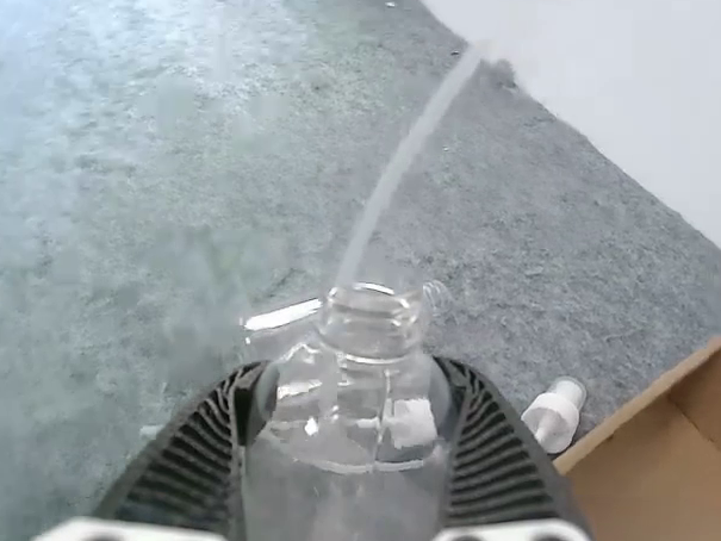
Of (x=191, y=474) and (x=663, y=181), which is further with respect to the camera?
(x=663, y=181)

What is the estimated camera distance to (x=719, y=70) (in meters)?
0.365

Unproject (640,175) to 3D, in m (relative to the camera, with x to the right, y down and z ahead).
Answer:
(0.223, -0.075, 0.423)

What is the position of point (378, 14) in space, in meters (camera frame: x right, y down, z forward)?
(0.016, -0.230, 0.484)

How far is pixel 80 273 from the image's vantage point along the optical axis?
9.93 inches

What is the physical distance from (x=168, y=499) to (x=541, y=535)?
56 millimetres

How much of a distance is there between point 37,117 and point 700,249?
1.460 ft

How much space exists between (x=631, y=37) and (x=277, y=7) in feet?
0.922

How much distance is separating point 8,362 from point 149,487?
6.74 inches

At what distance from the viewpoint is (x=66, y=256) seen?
255 mm

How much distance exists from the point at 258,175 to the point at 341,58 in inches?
6.09

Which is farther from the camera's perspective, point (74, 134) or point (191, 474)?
point (74, 134)

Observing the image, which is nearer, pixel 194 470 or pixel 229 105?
pixel 194 470

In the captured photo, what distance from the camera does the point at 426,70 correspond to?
0.446 metres

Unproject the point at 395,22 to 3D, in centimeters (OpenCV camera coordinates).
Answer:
(3.1, -22.3, 48.3)

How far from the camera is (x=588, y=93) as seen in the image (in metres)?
0.437

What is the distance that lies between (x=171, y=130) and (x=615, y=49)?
33.4cm

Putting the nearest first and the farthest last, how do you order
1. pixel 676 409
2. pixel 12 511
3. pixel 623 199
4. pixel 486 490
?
pixel 486 490 < pixel 12 511 < pixel 676 409 < pixel 623 199

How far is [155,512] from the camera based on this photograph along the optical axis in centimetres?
8.1

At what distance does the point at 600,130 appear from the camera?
17.19 inches

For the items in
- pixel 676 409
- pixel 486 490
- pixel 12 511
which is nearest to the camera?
pixel 486 490

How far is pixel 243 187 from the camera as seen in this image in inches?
12.52

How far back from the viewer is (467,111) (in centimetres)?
42.8
